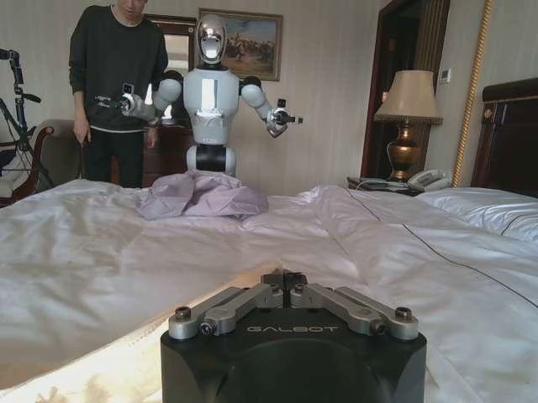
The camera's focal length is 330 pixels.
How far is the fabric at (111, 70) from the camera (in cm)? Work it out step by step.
Real size ≈ 58.2 cm
Edge pixels: (92, 123), (128, 26)
Apparent size = √((128 - 92)² + (123 - 26)²) = 103 px
Distance from the camera = focal length × real size / apparent size = 330 × 58.2 / 103 = 186.5 cm
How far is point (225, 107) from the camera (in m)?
1.68
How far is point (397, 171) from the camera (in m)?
2.28
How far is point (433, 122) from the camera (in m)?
2.15
